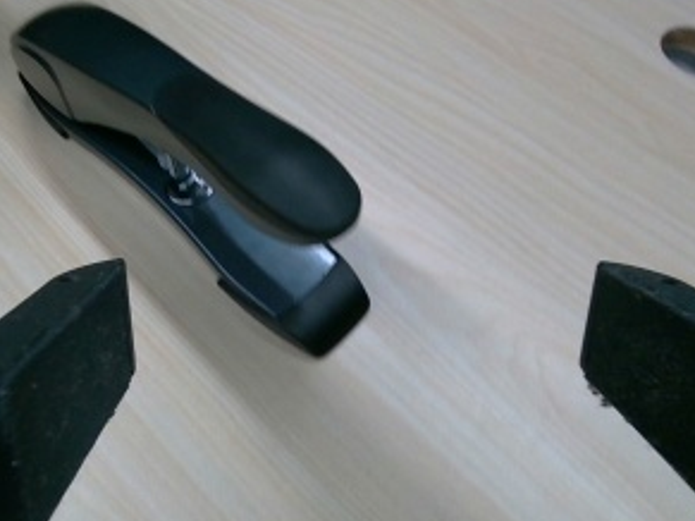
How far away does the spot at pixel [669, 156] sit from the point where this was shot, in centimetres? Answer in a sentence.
Seen from the camera, the spot at pixel [669, 156] lies at a depth of 31.8 centimetres.
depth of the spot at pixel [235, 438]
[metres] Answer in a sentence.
From the lens, the spot at pixel [235, 438] is about 0.222 metres away.
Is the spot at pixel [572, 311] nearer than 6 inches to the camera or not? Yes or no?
no
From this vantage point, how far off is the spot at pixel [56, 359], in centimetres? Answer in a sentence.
From the lens, the spot at pixel [56, 359] is about 6.6 centimetres away.
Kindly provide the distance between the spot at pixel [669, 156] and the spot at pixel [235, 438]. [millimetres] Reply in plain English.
Straight-line distance, the spot at pixel [669, 156] to the spot at pixel [235, 438]: 292 millimetres.
